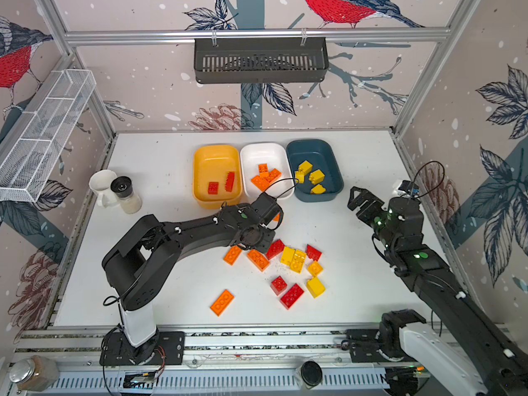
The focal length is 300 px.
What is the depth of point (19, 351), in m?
0.753
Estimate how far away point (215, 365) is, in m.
0.725
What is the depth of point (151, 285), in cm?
46.3
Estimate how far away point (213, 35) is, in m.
0.920
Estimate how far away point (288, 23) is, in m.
0.959
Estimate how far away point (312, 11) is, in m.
0.922
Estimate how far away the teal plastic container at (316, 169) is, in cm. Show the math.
Edge pixels: (309, 137), (322, 201)
True size: about 24.3 cm
Size in pixels = sqrt((322 - 309)^2 + (201 - 137)^2) = 65 px
Distance from the camera = focal length * true size / size in pixels = 300 * 24.3 / 65 = 112.2 cm
